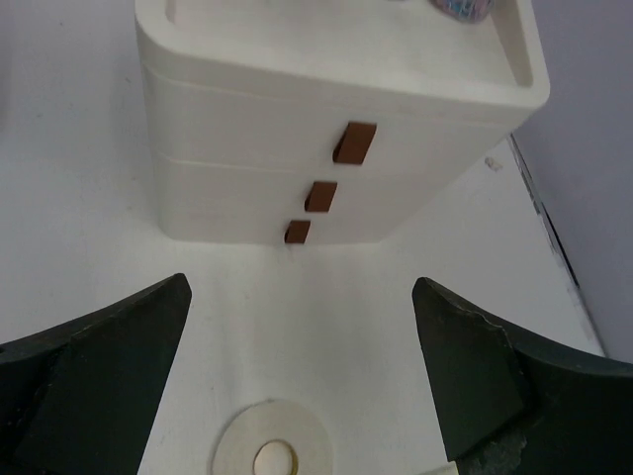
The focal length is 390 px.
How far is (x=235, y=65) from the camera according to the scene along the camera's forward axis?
200 mm

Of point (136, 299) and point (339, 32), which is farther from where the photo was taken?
point (339, 32)

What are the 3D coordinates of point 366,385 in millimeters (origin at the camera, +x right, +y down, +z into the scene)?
(53, 150, 409)

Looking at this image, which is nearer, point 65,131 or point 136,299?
point 136,299

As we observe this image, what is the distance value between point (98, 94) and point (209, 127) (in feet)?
0.943

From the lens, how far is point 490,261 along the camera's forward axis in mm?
526

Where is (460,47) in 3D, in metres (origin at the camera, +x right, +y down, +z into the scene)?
(0.104, -0.141, 0.277)

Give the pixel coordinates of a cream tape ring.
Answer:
[272, 451]

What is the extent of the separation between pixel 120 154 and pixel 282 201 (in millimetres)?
210

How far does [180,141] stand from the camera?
256mm

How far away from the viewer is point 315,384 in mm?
394

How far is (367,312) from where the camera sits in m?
0.442

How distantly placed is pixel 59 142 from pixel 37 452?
0.427m

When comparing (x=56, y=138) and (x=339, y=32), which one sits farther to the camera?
(x=56, y=138)

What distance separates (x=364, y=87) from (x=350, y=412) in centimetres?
31.3

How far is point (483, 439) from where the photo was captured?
0.296 ft

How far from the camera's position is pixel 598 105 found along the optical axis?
21.18 inches

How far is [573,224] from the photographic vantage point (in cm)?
58.6
